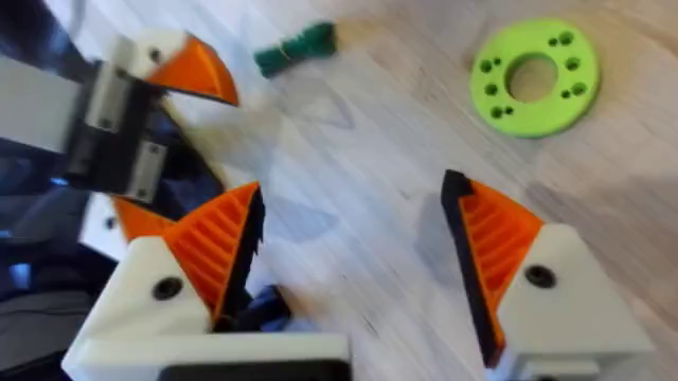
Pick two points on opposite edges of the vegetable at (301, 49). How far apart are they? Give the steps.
Physical size ≈ 9.6 cm
Edges: (260, 69), (335, 33)
Size in the image = √((335 − 260)² + (69 − 33)²) = 83 px
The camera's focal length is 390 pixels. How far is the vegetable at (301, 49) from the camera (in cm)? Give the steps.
Distance = focal length × physical size ÷ size in the image = 390 × 9.6 ÷ 83 = 45.1 cm
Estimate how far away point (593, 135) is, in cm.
30.4
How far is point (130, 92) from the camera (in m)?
0.304
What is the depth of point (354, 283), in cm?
41.0
